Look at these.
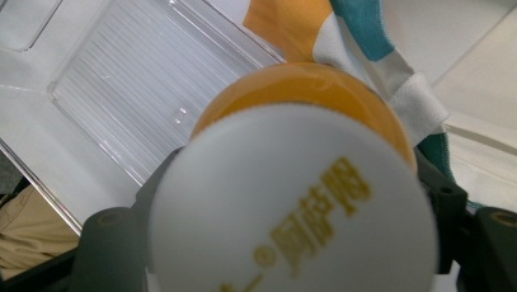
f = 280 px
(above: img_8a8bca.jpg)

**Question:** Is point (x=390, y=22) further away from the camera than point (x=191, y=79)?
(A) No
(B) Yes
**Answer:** A

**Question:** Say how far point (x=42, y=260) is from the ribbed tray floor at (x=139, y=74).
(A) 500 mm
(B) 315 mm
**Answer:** B

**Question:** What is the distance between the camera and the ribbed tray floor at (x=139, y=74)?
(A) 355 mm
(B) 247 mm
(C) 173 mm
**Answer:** B

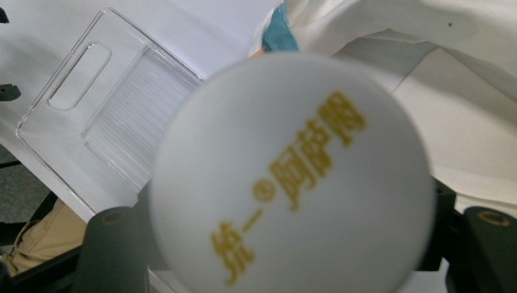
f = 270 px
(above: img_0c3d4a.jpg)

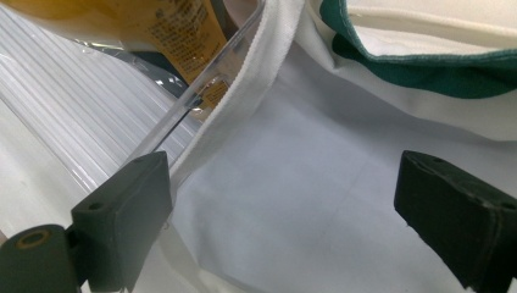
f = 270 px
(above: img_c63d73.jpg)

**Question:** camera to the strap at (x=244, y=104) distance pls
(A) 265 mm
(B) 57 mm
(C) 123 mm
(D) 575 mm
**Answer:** C

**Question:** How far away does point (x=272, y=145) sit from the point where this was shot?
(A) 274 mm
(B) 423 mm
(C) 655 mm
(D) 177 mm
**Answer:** D

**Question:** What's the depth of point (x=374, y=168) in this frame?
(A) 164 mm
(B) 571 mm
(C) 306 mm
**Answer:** A

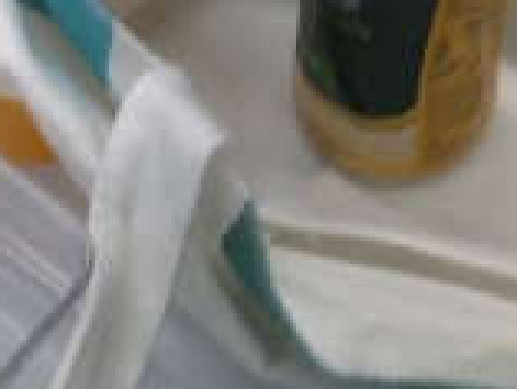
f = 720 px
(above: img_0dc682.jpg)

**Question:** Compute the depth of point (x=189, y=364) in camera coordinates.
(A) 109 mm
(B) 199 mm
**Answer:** B

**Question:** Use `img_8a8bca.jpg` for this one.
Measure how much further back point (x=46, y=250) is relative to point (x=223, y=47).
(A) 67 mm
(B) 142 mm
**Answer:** B

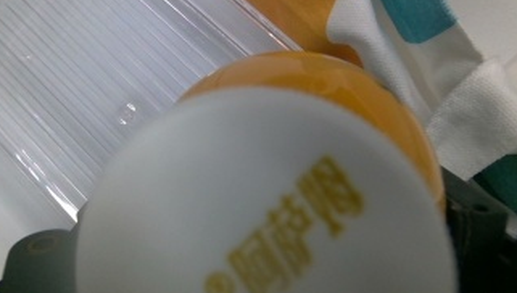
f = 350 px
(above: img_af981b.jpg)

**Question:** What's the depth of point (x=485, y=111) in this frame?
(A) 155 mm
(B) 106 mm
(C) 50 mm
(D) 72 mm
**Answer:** B

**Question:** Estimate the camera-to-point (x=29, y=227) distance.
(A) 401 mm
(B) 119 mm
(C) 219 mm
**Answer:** C

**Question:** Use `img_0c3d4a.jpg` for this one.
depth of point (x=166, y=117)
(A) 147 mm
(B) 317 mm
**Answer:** B

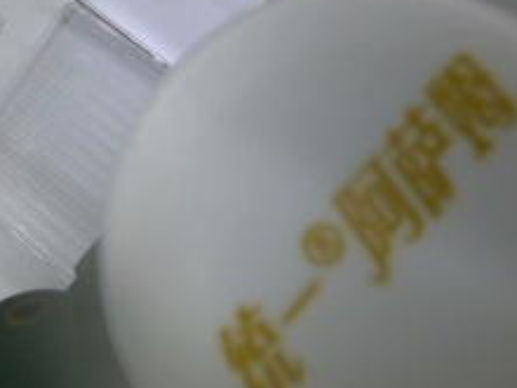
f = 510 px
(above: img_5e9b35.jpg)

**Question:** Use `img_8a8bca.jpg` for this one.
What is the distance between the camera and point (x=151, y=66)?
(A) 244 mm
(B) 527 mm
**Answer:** A

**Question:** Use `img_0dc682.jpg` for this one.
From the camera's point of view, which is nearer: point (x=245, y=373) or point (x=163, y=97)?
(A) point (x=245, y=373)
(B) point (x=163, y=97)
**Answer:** B

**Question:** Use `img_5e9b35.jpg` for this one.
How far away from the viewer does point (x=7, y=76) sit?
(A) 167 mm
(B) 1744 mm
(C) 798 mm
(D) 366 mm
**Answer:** D

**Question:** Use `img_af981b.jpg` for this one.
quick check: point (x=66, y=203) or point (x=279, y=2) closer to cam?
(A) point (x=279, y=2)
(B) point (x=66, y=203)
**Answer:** A

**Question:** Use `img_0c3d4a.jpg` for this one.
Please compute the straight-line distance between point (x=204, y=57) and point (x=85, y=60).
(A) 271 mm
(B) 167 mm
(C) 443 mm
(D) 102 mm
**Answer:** B

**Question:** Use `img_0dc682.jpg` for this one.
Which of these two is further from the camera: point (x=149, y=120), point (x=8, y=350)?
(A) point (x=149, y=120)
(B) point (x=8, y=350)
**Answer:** B

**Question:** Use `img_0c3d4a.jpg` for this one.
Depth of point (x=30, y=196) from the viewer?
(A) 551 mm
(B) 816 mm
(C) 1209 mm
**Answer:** C

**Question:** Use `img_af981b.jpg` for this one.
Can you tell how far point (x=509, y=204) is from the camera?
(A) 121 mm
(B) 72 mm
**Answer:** A

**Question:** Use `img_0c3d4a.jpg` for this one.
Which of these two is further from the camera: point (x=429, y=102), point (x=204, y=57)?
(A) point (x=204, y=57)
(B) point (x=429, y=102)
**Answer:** A

